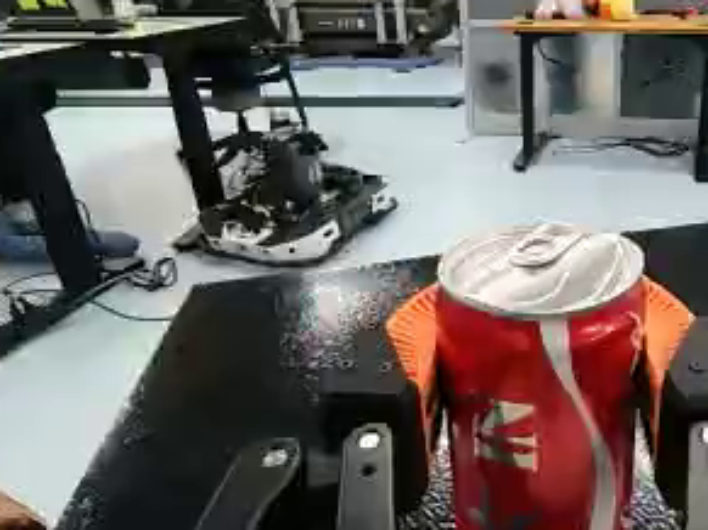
Operator: What distance separates the red can @ (526, 453) from the camera? (in m)
Robot: 0.15 m
Operator: Is the spot at (76, 215) or the spot at (45, 465) the nearer one?
Robot: The spot at (45, 465)
Operator: does the spot at (120, 166) exceed 2.7 m in distance from the camera
Robot: Yep
Operator: From the camera, how far is the spot at (444, 385)? (in m)
Robot: 0.16 m
Operator: Of the two, the spot at (171, 44) and the spot at (341, 183), which is closest to the camera?
Robot: The spot at (171, 44)
Operator: From the spot at (341, 183), how far is the red can @ (526, 453)? (in m)
Robot: 2.31 m
Operator: Depth estimate for the spot at (485, 176), please. (in m)
Robot: 2.77 m
